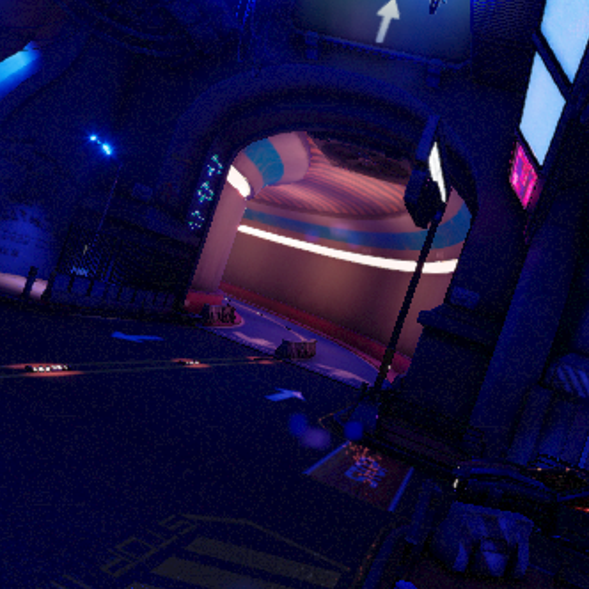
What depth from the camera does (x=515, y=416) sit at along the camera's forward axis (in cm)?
1702

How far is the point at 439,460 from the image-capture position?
1514 cm

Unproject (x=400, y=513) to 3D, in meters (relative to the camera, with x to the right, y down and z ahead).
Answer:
(2.02, 4.14, 10.38)

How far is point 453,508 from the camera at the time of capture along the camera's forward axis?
8.33 m

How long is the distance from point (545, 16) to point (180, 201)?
19368mm

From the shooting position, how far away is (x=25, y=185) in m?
22.6

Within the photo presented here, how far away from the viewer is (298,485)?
33.4ft

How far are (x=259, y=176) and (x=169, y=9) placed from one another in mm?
14947

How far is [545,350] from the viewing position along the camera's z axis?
17.1 meters

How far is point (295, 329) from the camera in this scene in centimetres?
4984

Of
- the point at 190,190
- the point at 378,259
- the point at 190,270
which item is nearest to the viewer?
the point at 190,190

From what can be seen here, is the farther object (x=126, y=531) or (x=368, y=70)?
(x=368, y=70)

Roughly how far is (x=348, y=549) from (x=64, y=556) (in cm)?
402

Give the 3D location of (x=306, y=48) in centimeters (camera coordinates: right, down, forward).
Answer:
(57, -989, 2349)

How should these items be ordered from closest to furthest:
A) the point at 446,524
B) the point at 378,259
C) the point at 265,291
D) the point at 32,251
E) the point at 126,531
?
1. the point at 126,531
2. the point at 446,524
3. the point at 32,251
4. the point at 378,259
5. the point at 265,291

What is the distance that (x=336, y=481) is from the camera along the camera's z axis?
11058mm

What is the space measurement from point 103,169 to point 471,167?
51.7ft

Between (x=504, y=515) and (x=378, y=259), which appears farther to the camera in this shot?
(x=378, y=259)

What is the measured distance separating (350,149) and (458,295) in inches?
486

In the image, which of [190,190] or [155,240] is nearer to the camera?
[155,240]

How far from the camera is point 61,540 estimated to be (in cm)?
611

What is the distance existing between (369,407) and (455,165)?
12550 mm

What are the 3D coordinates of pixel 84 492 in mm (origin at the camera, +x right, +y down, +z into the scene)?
(-2658, 2548, 7345)
